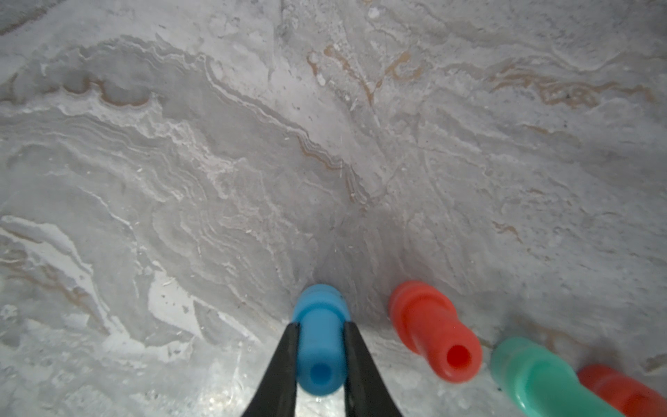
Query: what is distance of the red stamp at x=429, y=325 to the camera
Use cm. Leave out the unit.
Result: 8.1
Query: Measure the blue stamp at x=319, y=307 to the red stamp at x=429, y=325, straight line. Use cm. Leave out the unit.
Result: 4.0
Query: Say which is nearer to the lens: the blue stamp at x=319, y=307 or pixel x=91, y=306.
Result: blue stamp at x=319, y=307
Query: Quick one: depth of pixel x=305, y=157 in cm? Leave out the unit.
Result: 11.3
